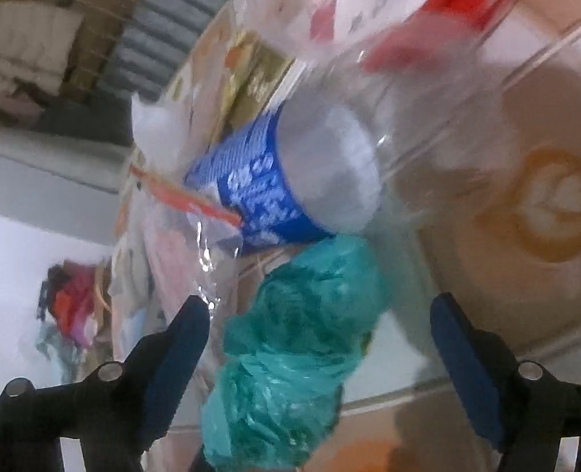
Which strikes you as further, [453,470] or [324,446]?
[324,446]

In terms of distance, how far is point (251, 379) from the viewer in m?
0.135

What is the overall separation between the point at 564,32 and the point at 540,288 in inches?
4.73

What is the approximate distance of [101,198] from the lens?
1244 millimetres

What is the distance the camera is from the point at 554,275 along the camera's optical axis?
10.4cm

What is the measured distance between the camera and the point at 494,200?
0.424 ft

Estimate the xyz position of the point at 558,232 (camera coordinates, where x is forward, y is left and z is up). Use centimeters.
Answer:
(10.5, -10.2, 0.0)

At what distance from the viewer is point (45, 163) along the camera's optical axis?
1.138 m

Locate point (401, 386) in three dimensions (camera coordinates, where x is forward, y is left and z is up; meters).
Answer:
(0.145, -0.050, -0.070)

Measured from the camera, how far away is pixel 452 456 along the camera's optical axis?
11.6 centimetres

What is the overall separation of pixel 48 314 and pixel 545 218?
5.131 feet

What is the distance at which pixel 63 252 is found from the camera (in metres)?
1.136

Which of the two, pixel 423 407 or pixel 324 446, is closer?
pixel 423 407

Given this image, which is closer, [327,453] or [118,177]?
[327,453]

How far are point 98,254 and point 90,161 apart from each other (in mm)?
395

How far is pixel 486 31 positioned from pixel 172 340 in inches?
7.84

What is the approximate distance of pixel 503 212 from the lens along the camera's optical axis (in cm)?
12.5

